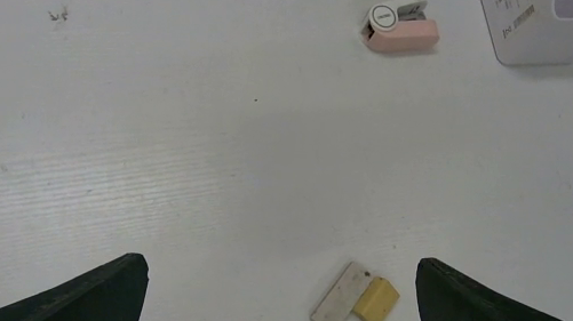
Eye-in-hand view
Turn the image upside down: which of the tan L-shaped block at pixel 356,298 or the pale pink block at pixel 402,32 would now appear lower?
The pale pink block.
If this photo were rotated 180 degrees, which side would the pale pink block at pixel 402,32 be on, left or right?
Left.
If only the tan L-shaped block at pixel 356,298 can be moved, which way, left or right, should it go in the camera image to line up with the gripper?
Left.
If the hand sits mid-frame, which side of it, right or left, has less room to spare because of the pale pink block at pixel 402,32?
Right.
